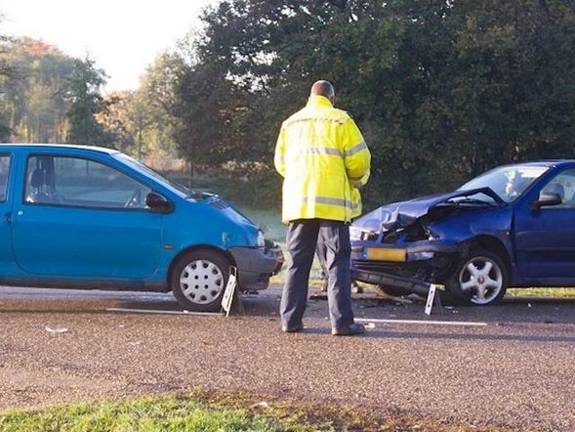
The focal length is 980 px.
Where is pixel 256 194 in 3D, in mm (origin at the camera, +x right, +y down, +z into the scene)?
(-1247, -836, 39196)

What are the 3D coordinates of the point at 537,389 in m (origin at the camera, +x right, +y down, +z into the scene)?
(1.59, 1.10, 6.30)

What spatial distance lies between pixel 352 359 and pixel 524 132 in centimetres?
2916

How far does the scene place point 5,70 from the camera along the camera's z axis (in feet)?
160

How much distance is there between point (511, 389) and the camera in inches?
247

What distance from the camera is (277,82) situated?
36.8 m

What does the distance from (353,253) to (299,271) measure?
2.11 meters

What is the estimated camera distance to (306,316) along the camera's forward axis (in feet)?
30.9

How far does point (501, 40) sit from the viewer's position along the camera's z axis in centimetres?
3317

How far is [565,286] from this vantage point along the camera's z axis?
10692 mm

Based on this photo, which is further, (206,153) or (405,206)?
(206,153)

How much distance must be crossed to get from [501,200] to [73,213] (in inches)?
179

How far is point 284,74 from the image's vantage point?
3644cm

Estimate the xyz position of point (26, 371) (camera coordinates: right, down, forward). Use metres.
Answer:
(-1.77, 1.06, 6.64)

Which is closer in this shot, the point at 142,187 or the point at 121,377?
the point at 121,377

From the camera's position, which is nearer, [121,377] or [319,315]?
[121,377]

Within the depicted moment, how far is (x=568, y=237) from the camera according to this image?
1054 cm

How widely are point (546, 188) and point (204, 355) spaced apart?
200 inches

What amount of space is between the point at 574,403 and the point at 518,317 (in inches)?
150

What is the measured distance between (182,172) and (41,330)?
36111mm

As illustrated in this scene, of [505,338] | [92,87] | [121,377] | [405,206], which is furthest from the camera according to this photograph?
[92,87]

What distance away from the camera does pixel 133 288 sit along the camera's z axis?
9411mm

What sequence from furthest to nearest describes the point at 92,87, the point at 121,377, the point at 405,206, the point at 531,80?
the point at 92,87, the point at 531,80, the point at 405,206, the point at 121,377
